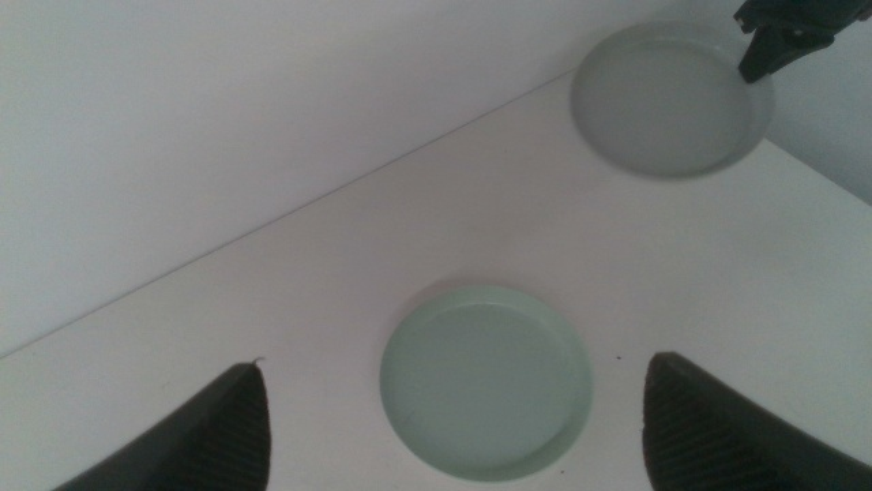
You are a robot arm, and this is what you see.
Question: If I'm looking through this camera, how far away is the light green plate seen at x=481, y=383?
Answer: 0.563m

